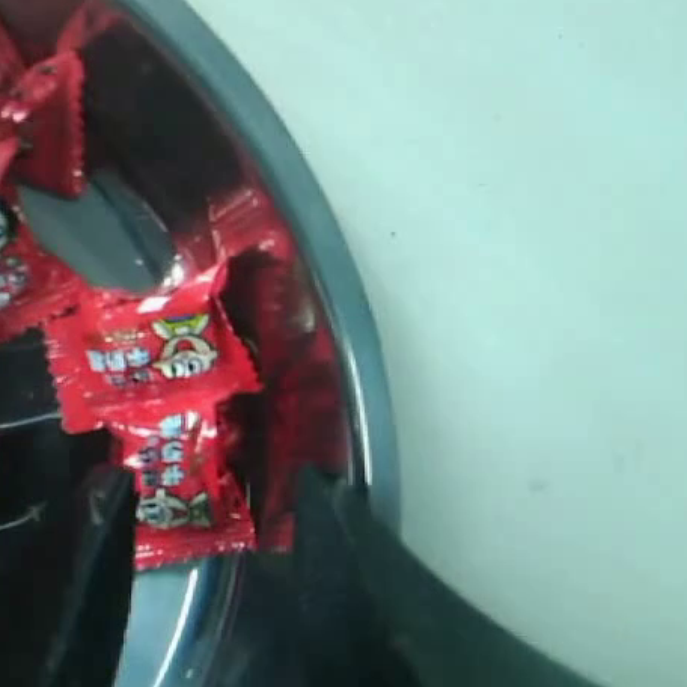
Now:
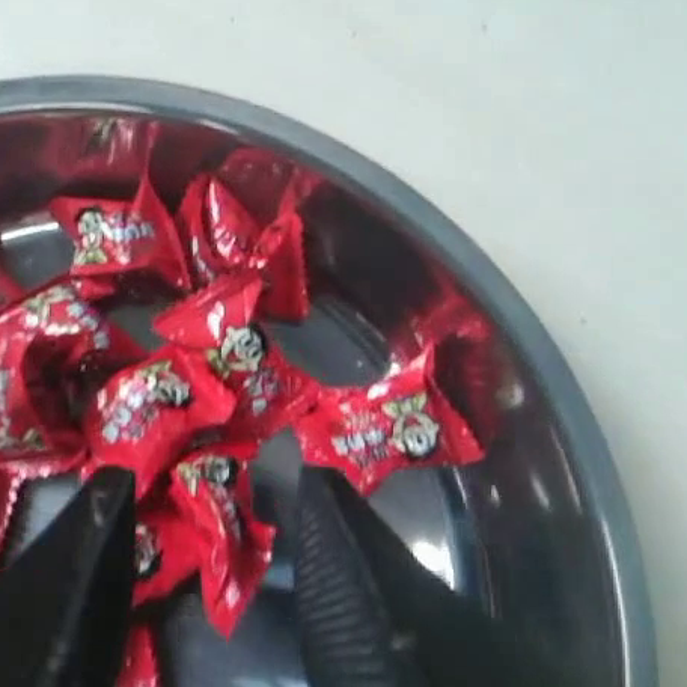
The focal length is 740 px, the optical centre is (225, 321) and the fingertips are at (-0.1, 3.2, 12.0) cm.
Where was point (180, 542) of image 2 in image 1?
out of view
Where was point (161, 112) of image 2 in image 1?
out of view
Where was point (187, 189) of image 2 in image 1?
out of view
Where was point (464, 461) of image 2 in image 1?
[238, 392]
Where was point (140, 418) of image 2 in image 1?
out of view
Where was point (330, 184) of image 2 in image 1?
[127, 24]
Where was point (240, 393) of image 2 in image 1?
out of view
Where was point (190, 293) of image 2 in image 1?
out of view
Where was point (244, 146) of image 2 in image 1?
out of view
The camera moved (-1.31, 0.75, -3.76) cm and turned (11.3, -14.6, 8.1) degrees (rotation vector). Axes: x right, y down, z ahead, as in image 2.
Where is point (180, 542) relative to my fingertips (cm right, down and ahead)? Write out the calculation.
In image 1: out of view, so can't triangulate
Depth: about 17.8 cm
Right of the camera = (x - centre x) * depth / focal length = (180 - 225) * 17.8 / 740 = -1.1 cm
Down from the camera = (y - centre y) * depth / focal length = (542 - 321) * 17.8 / 740 = 5.3 cm
From the fingertips = (right, down, depth) - fingertips = (-1.1, 5.3, 17.8) - (-0.1, 3.2, 12.0) = (-1.0, 2.1, 5.8) cm
Between the fingers? no
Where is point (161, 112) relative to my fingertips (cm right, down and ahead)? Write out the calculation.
In image 1: out of view, so can't triangulate
Depth: about 17.3 cm
Right of the camera = (x - centre x) * depth / focal length = (161 - 225) * 17.3 / 740 = -1.5 cm
Down from the camera = (y - centre y) * depth / focal length = (112 - 321) * 17.3 / 740 = -4.9 cm
From the fingertips = (right, down, depth) - fingertips = (-1.5, -4.9, 17.3) - (-0.1, 3.2, 12.0) = (-1.4, -8.1, 5.3) cm
Between the fingers? no
